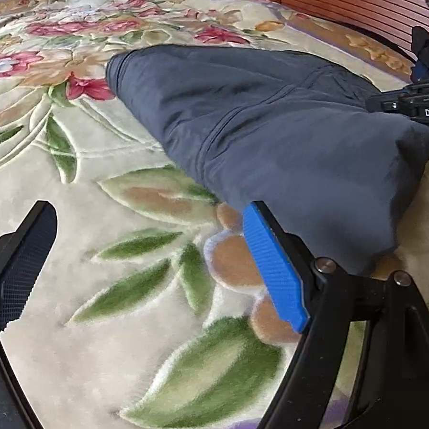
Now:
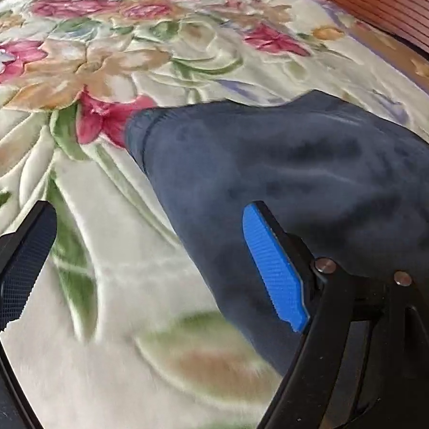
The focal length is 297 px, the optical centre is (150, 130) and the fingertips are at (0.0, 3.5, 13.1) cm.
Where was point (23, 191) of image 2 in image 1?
[32, 124]
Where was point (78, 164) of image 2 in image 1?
[68, 108]
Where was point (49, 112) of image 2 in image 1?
[47, 87]
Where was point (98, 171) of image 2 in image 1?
[80, 110]
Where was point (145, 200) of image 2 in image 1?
[109, 120]
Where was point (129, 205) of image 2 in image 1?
[99, 123]
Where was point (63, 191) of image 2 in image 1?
[58, 121]
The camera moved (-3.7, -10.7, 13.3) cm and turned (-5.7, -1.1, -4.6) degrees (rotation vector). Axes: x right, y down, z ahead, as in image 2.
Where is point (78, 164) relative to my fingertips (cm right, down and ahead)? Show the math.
Match in image 1: (68, 108)
Lens distortion: small
Without the rotation = (68, 108) rotated by (5.7, 1.1, 4.6) degrees = (76, 72)
Shift in y = 72 - 164 = -92 px
Pixels from centre = 72 - 130 = -58 px
Depth = (focal length * move down - pixels from centre * move ahead) / shift = (297 * (-10.7) - (-58) * 13.3) / (-92) = (-3177.9 - (-771.4)) / (-92) = -2406.5 / (-92) = 26.2 cm
Right of the camera = (x - centre x) * depth / focal length = (78 - 150) * 26.2 / 297 = -6.4 cm
Down from the camera = (y - centre y) * depth / focal length = (164 - 130) * 26.2 / 297 = 3.0 cm
From the fingertips = (right, down, depth) - fingertips = (-6.4, 3.0, 26.2) - (0.0, 3.5, 13.1) = (-6.4, -0.5, 13.1) cm
Would the fingertips close on that exact spot? no
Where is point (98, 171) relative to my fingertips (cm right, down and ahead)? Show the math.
Match in image 1: (80, 110)
Lens distortion: small
Without the rotation = (80, 110) rotated by (5.7, 1.1, 4.6) degrees = (88, 75)
Shift in y = 75 - 171 = -96 px
Pixels from centre = 75 - 130 = -55 px
Depth = (focal length * move down - pixels from centre * move ahead) / shift = (297 * (-10.7) - (-55) * 13.3) / (-96) = (-3177.9 - (-731.5)) / (-96) = -2446.4 / (-96) = 25.5 cm
Right of the camera ~ -4.6 cm
Down from the camera ~ 3.6 cm
From the fingertips = (right, down, depth) - fingertips = (-4.6, 3.6, 25.5) - (0.0, 3.5, 13.1) = (-4.6, 0.1, 12.4) cm
Would the fingertips close on that exact spot? no
